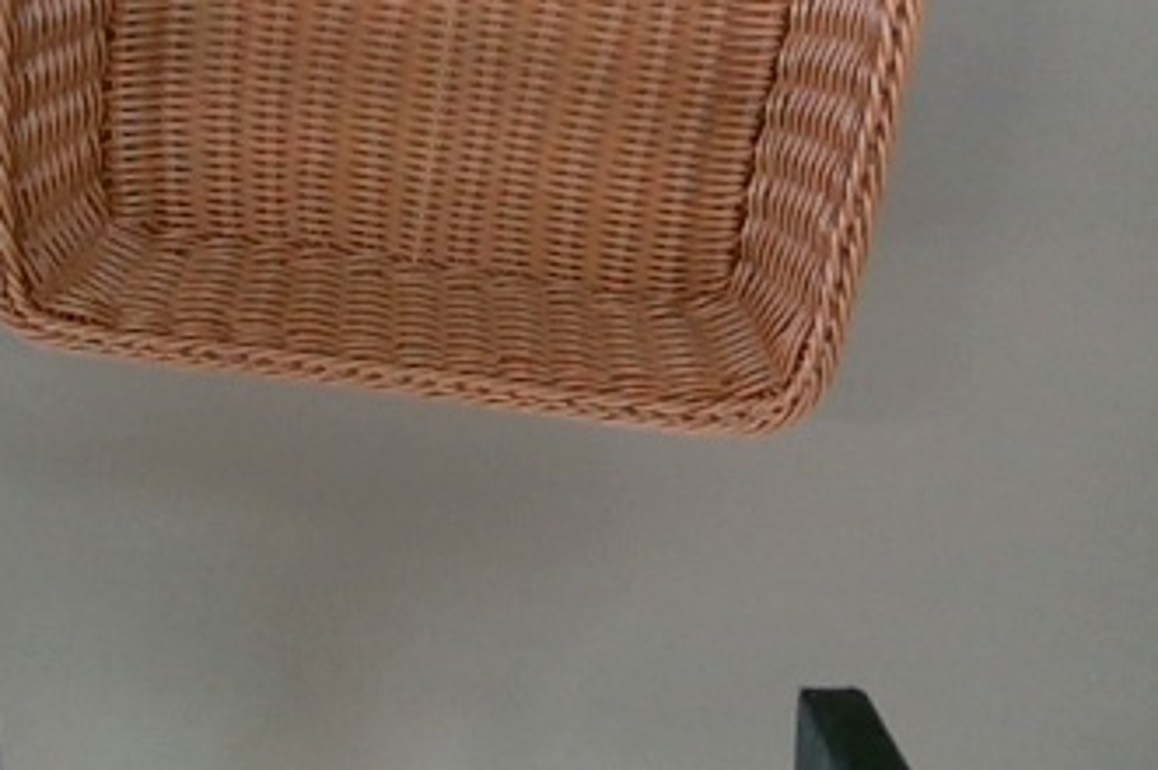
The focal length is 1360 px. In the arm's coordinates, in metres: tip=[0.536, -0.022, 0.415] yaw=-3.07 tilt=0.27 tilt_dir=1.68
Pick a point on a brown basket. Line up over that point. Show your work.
Brown basket: at (425, 71)
Spot straight below the gripper: (446, 8)
Error right in the picture: about -0.010 m
Error up in the picture: about -0.025 m
Picture right, in the arm's axes = (cos(yaw), sin(yaw)) = (cos(-3.07), sin(-3.07)) = (-0.997, -0.072)
Picture up, in the arm's axes = (-sin(yaw), cos(yaw)) = (0.072, -0.997)
Move = error right * picture right + error up * picture up = -0.010 * (-0.997, -0.072) + (-0.025) * (0.072, -0.997) = (0.008, 0.026) m
Goal = tip + move = (0.536, -0.022) + (0.008, 0.026) = (0.544, 0.004) m
Length of the move = sqrt(0.008^2 + 0.026^2) = 0.027 m
Lined up before the move (within 0.02 m)? 0.027 >= 0.02, so no
